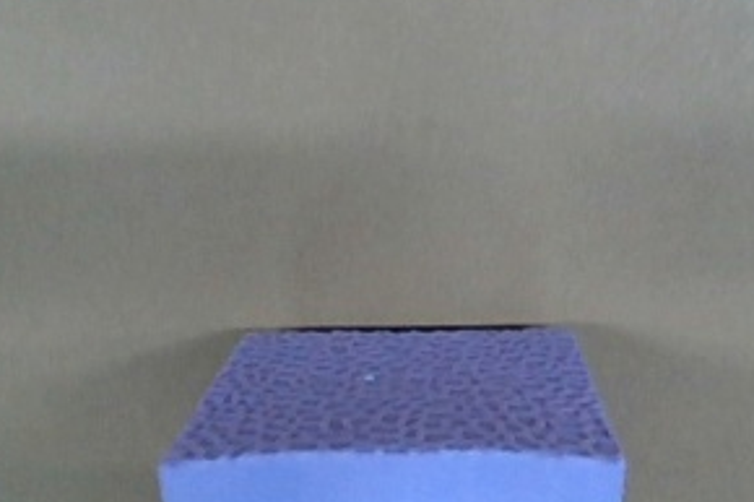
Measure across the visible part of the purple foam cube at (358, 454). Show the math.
True size ≈ 5.5 cm
Edge pixels: (167, 457), (619, 451)
Size in the image = √((619 - 167)² + (457 - 451)²) = 452 px
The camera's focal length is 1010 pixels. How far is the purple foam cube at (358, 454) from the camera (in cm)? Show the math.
Distance = focal length × true size / size in the image = 1010 × 5.5 / 452 = 12.3 cm
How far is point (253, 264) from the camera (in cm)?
19.0
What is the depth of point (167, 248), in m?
0.189
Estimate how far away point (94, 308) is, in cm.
19.0
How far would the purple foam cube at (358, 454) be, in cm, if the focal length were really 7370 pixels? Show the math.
Distance = focal length × true size / size in the image = 7370 × 5.5 / 452 = 89.7 cm
